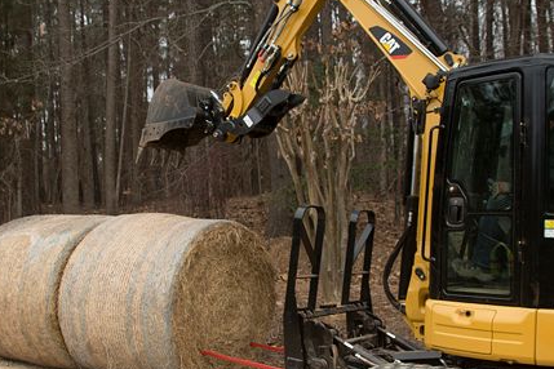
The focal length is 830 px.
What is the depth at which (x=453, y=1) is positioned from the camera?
24362mm

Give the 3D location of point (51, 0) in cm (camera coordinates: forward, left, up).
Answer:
(3142, 857, 697)

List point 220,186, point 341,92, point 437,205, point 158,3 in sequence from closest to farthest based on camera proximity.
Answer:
point 437,205 → point 341,92 → point 220,186 → point 158,3

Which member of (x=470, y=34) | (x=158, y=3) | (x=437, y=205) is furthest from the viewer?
(x=158, y=3)

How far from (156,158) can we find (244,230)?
1859 cm

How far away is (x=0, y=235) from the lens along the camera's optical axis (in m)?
8.60

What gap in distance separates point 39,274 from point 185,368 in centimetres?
184

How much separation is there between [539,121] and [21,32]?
20965 mm

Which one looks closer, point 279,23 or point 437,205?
point 437,205

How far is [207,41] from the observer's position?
19728 millimetres

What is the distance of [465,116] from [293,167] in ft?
16.0

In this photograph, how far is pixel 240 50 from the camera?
25271 mm

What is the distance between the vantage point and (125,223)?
312 inches

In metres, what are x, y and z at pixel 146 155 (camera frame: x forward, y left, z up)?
(29.18, 4.59, 1.02)

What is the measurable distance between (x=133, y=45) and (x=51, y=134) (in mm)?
9856

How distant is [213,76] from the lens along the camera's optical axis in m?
22.9

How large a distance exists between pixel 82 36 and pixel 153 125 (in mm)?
25693

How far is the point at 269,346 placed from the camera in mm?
7873

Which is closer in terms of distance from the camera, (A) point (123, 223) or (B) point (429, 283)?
(B) point (429, 283)

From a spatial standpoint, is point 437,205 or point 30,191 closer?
point 437,205

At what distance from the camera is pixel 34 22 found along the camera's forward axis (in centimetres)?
2804

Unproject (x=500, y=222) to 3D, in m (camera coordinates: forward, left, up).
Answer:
(5.69, -1.53, -0.26)

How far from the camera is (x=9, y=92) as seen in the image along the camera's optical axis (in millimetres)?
23103
